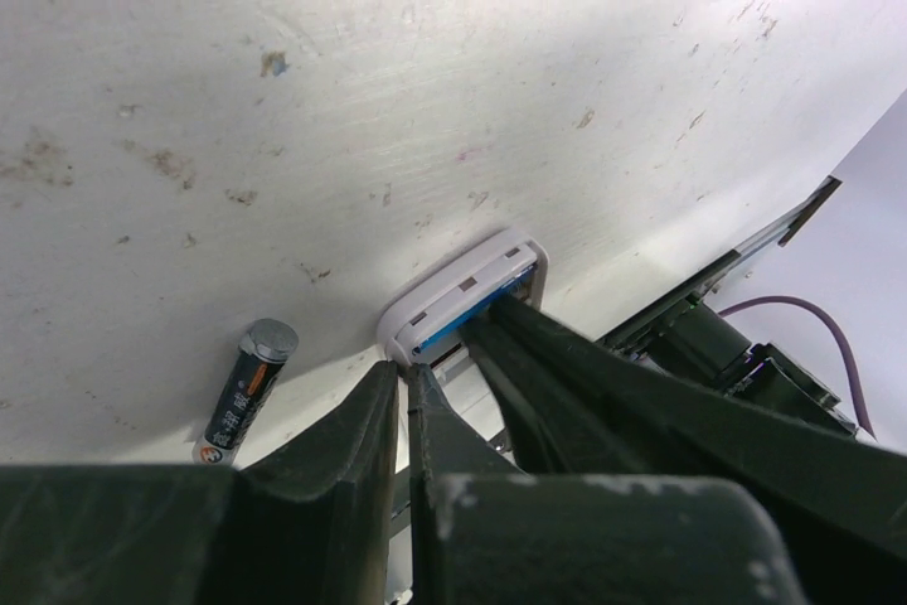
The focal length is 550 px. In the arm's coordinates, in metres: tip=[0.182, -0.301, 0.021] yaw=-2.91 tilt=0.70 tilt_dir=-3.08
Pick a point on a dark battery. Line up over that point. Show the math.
Dark battery: pixel (267, 343)
Where the gripper would land: (380, 343)
Offset right in the picture: about -0.028 m
Offset up in the picture: about 0.037 m
Picture right, in the arm's axes = (cos(yaw), sin(yaw)) = (cos(-2.91), sin(-2.91)) = (-0.973, -0.230)
Picture up, in the arm's axes = (-sin(yaw), cos(yaw)) = (0.230, -0.973)
Move = offset right * picture right + offset up * picture up = -0.028 * (-0.973, -0.230) + 0.037 * (0.230, -0.973) = (0.036, -0.030) m
New position = tip + move = (0.182, -0.301) + (0.036, -0.030) = (0.218, -0.331) m
Distance to move = sqrt(0.036^2 + (-0.030)^2) = 0.047 m
Lined up before the move (within 0.02 m)? 0.047 >= 0.02, so no
